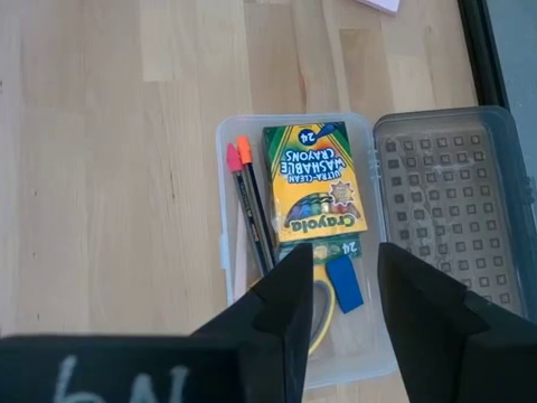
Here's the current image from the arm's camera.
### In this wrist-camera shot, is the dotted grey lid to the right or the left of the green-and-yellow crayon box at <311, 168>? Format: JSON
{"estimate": "right"}

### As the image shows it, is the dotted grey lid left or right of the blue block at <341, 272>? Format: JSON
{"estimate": "right"}

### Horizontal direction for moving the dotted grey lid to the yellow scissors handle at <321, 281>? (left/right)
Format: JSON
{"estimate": "left"}

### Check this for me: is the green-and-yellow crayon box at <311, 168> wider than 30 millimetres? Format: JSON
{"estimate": true}

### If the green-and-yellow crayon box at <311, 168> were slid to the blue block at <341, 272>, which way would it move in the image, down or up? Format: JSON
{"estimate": "down"}

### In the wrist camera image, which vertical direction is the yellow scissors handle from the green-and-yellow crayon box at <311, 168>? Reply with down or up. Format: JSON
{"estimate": "down"}

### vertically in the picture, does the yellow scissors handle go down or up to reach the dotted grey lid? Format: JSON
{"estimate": "up"}

